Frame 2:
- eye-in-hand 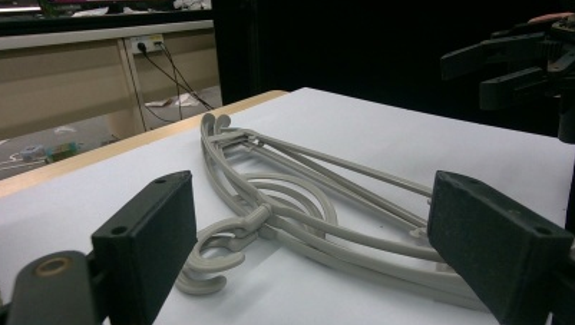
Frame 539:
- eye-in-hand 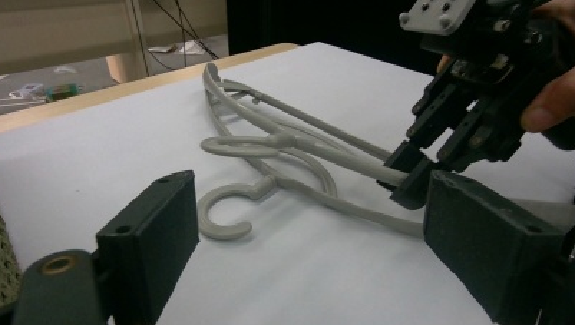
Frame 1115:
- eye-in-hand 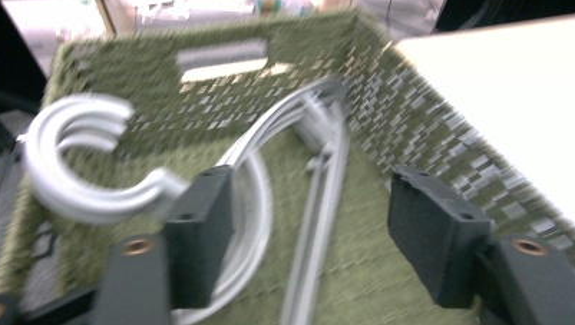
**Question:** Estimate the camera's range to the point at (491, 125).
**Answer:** Depth: 379 millimeters.

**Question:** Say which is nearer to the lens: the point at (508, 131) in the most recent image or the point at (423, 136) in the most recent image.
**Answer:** Should be the point at (423, 136) in the most recent image.

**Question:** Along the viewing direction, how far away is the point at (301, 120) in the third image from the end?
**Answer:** 561 millimeters from the camera.

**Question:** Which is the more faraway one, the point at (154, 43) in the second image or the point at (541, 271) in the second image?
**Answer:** The point at (154, 43) in the second image, it's more distant.

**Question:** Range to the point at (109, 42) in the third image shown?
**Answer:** The point at (109, 42) in the third image shown sits about 240 millimeters away.

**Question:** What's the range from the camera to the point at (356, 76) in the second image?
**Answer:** 554 millimeters or so.

